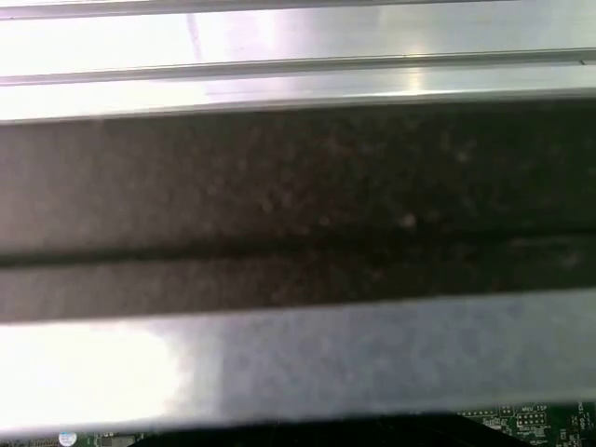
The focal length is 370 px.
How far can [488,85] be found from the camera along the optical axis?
203mm

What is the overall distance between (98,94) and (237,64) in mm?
77

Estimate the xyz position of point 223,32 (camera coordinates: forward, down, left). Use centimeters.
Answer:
(20.0, -10.7, 4.1)

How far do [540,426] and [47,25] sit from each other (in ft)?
1.050

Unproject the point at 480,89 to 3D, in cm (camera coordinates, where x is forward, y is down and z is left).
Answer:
(20.3, -7.7, -10.1)

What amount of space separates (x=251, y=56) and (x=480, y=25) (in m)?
0.128

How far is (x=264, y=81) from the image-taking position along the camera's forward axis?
20.0cm

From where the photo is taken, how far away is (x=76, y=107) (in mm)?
197

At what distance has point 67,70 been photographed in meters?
0.198

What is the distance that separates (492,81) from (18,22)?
262 mm

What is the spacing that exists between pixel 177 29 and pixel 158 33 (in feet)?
0.034

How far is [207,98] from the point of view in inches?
7.84

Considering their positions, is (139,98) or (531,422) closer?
(531,422)

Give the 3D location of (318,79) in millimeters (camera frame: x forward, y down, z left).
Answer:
(201, -81, -11)

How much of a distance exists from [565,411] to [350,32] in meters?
0.216

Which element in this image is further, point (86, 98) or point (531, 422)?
point (86, 98)

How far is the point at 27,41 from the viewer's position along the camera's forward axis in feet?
0.650

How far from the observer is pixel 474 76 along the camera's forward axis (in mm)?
203

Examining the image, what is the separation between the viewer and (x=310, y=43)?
7.92 inches

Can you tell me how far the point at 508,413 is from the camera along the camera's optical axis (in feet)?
0.544
